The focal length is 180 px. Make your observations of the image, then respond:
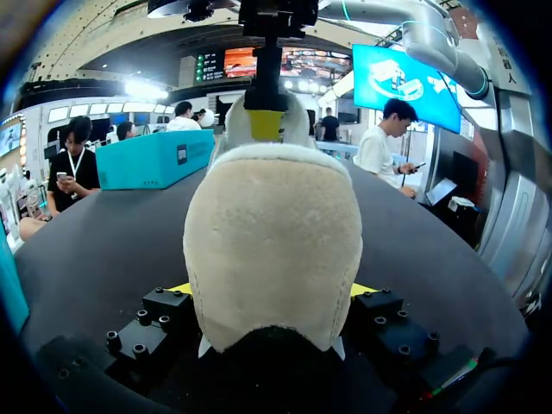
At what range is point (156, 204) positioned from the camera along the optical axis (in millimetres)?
303

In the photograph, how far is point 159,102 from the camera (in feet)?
14.937

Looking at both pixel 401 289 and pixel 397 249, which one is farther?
pixel 397 249

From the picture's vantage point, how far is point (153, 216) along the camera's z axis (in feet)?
0.857

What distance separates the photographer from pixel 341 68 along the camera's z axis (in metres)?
4.130

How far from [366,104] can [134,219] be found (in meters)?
1.631

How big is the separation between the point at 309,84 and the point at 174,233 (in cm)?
640.6

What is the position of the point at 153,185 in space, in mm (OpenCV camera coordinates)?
(-298, -63, 380)

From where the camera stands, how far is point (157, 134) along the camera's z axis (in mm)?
327

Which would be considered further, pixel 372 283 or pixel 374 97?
pixel 374 97

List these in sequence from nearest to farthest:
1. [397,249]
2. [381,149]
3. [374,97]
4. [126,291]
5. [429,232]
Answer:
[126,291]
[397,249]
[429,232]
[381,149]
[374,97]

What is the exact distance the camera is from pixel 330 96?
15.950 ft

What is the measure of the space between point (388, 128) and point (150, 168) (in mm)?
1323

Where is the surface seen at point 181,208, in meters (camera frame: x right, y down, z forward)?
(-0.165, -0.005, 0.296)

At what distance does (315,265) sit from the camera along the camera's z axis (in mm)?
51

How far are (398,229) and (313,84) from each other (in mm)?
6329

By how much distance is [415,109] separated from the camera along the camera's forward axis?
0.979 meters

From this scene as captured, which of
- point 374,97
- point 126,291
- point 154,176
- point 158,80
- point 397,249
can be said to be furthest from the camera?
point 158,80

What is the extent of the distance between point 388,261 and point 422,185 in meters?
1.846

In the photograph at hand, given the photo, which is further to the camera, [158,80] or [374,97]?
[158,80]

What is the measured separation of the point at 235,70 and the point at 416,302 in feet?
20.241

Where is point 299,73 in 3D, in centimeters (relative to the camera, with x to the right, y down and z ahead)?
(80.9, -435.5, 454.4)

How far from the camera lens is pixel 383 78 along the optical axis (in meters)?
1.005
